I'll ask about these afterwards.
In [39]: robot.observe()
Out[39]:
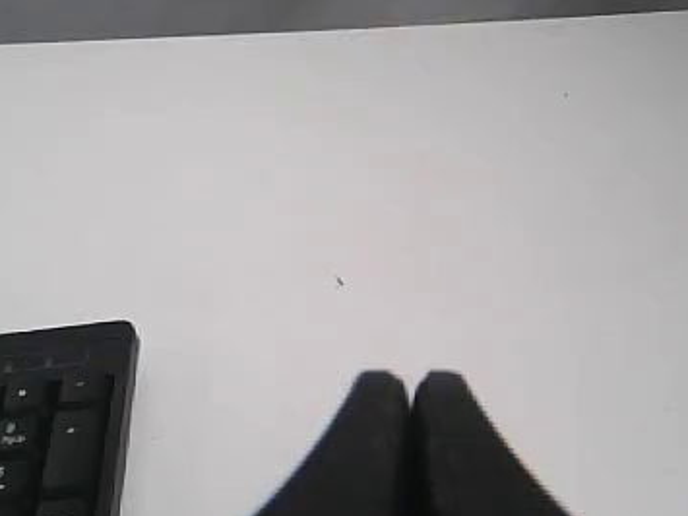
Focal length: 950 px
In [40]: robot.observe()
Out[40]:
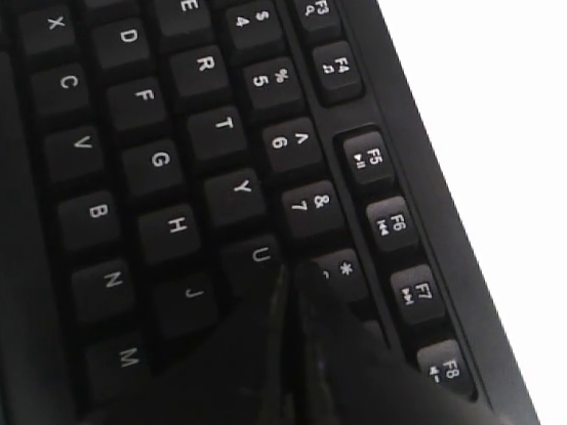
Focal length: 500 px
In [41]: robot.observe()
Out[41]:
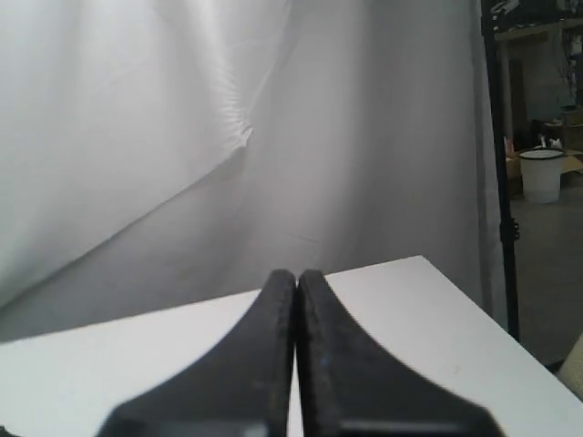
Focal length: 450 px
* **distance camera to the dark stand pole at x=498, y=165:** 0.919 m
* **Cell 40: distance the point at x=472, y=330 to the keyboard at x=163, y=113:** 0.102 m
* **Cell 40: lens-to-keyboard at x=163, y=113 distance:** 0.141 m
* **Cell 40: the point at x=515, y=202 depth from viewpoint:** 0.157 m
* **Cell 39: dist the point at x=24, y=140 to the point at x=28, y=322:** 0.166 m
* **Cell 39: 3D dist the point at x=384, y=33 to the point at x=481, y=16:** 0.259 m
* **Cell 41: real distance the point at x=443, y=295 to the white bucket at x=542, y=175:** 2.266 m
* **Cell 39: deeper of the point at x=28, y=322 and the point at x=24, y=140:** the point at x=24, y=140
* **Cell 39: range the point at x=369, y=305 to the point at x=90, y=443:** 0.132 m
